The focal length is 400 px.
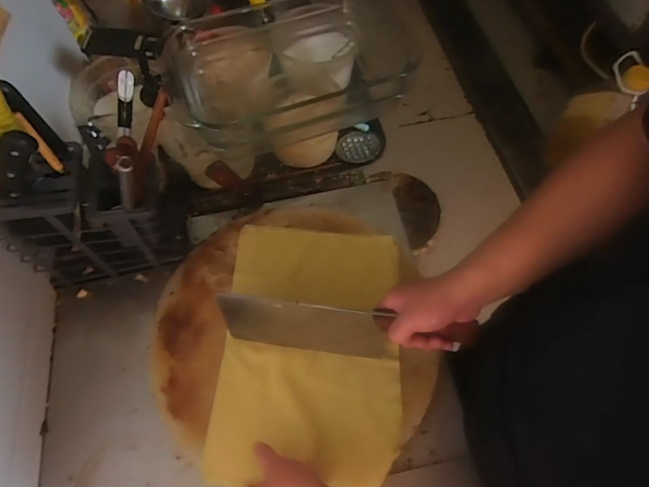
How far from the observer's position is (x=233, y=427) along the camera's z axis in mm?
541

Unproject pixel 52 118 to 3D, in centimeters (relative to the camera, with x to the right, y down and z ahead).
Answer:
(-46.2, -21.2, 68.7)

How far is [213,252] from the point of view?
0.675 m

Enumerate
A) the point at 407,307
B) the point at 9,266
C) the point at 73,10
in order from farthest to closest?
the point at 73,10
the point at 9,266
the point at 407,307

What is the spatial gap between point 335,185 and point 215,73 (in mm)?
298

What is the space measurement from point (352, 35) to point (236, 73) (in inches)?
8.91

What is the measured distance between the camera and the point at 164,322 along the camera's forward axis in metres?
0.622

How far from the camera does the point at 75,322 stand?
65.9 centimetres

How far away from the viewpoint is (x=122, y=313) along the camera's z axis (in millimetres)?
659

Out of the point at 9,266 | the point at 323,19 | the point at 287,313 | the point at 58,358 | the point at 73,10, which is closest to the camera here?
the point at 287,313

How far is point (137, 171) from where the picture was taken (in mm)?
534

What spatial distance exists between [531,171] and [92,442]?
6.770 ft

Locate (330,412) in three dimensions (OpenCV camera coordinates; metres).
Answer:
(0.009, 0.229, 0.548)

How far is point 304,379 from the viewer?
1.858 feet

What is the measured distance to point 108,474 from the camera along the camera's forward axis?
0.553 meters

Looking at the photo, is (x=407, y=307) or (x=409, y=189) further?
(x=409, y=189)

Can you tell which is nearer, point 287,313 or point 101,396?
point 287,313

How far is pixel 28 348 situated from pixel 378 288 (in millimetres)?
530

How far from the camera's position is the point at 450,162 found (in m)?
1.947

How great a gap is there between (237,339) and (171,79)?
1.504 ft

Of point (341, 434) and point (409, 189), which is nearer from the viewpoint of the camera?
point (341, 434)

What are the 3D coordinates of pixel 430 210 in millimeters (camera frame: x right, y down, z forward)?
(347, -107, 1318)

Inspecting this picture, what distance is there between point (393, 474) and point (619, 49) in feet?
6.459
